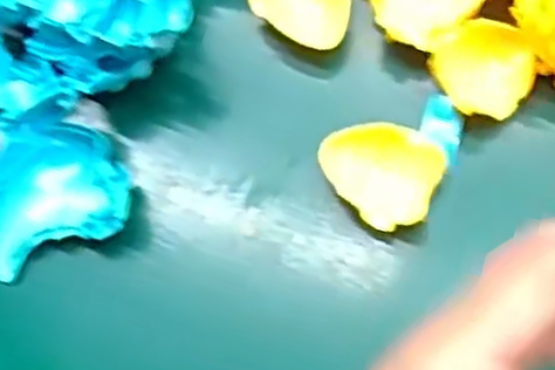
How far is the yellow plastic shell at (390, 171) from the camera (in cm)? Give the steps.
Edges: (317, 162), (447, 162)
Actual span ≈ 5.0 cm
Span in the image = 447 - 317 = 130 px
Focal length ≈ 860 px
Depth = focal length × actual span / span in the image = 860 × 5.0 / 130 = 33.1 cm
